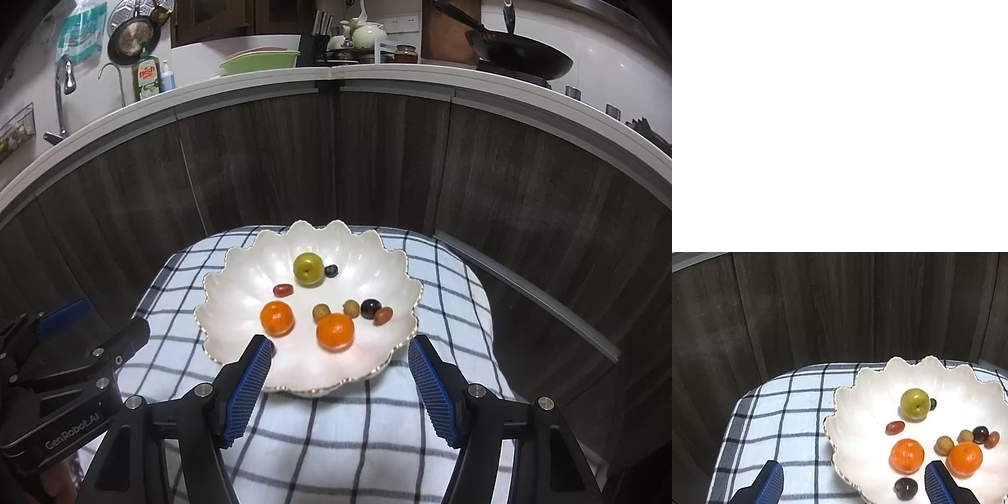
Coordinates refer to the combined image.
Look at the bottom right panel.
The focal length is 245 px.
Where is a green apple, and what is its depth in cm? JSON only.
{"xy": [915, 404], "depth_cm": 35.8}
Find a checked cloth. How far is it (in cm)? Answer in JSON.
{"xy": [785, 432], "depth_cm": 37.4}
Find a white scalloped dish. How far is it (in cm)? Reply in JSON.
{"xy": [983, 392], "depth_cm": 35.9}
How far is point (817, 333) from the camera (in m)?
0.669
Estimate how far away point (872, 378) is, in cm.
38.7
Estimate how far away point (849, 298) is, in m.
0.694
